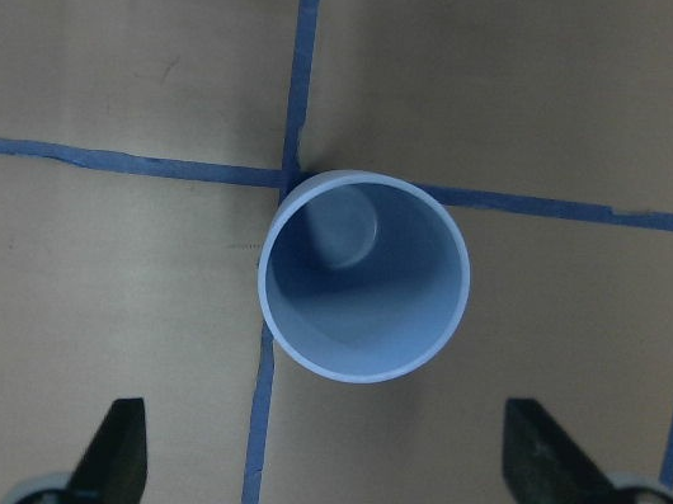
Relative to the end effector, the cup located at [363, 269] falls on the right.
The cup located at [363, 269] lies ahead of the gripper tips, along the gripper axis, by 6.0 in.
